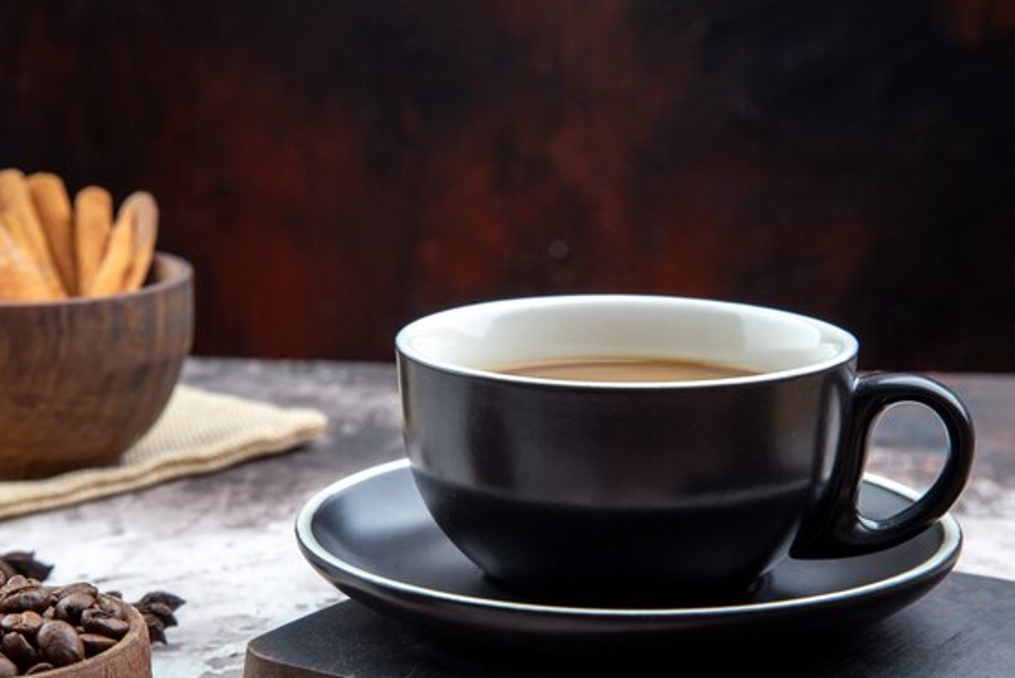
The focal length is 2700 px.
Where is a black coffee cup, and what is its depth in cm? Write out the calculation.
Pixel: (650, 445)
Endpoints: (408, 429), (970, 462)
Apparent span = √((970 - 408)² + (462 - 429)²) = 563 px
Actual span ≈ 12.5 cm
Distance from the camera = focal length · actual span / apparent span = 2700 · 12.5 / 563 = 59.9 cm
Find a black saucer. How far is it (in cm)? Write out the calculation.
Pixel: (474, 609)
Endpoints: (309, 559), (925, 592)
Apparent span = √((925 - 309)² + (592 - 559)²) = 617 px
Actual span ≈ 13.8 cm
Distance from the camera = focal length · actual span / apparent span = 2700 · 13.8 / 617 = 60.4 cm
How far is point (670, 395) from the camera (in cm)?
58.2
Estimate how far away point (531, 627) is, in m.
0.567
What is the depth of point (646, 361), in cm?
66.3
